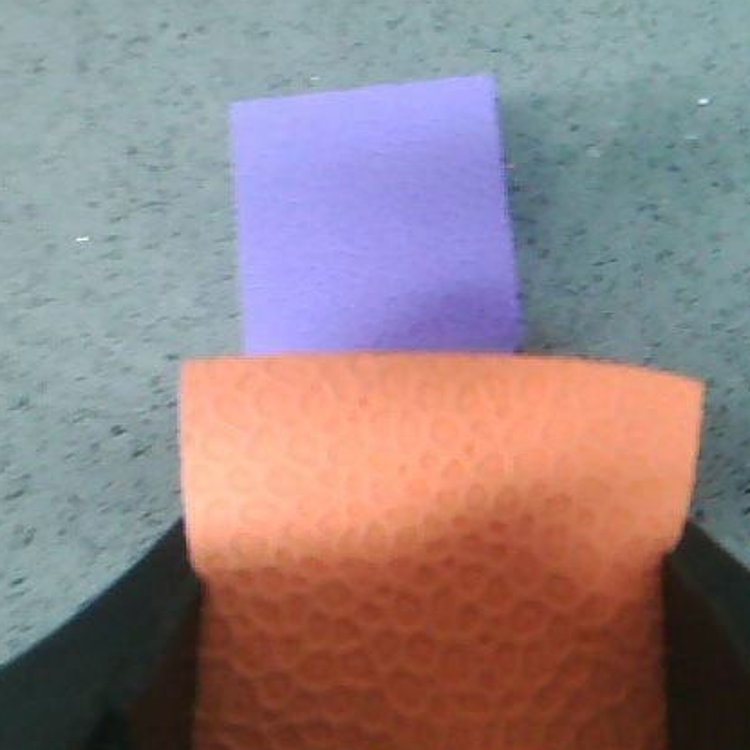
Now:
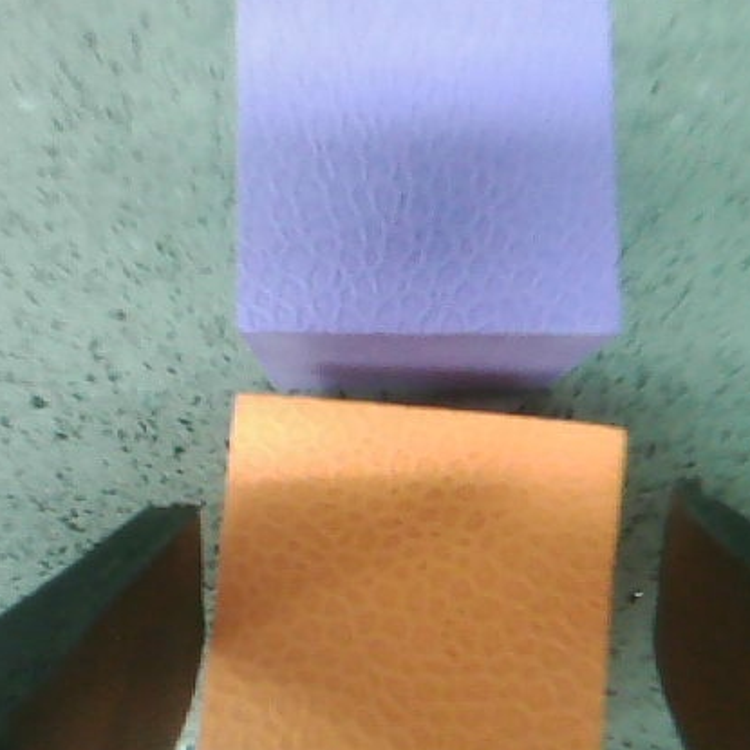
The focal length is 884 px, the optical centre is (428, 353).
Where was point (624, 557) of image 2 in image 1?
hidden
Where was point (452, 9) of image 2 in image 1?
[382, 108]
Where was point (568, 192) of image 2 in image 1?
[475, 227]
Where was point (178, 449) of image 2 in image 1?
hidden
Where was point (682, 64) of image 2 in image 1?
[594, 106]
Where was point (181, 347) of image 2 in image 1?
hidden
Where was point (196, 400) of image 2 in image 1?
hidden
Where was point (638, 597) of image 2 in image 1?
hidden
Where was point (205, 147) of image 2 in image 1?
[231, 218]
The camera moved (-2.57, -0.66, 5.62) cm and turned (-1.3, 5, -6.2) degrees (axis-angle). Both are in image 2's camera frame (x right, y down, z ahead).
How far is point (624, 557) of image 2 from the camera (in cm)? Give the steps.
Same point in image 1: hidden, so can't triangulate
Depth by eye: about 19.3 cm
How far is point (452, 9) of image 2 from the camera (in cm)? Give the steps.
Same point in image 1: (382, 108)
Lens distortion: small
Without the rotation = (382, 108) rotated by (1.3, -5, 6.2) degrees = (332, 77)
Parallax in x = 332 - 452 = -120 px
Pixels from centre = 332 - 428 = -96 px
Depth = (focal length * move right - pixels from centre * move ahead) / parallax = (884 * (-2.57) - (-96) * 5.62) / (-120) = (-2271.88 - (-539.52)) / (-120) = -1732.36 / (-120) = 14.4 cm
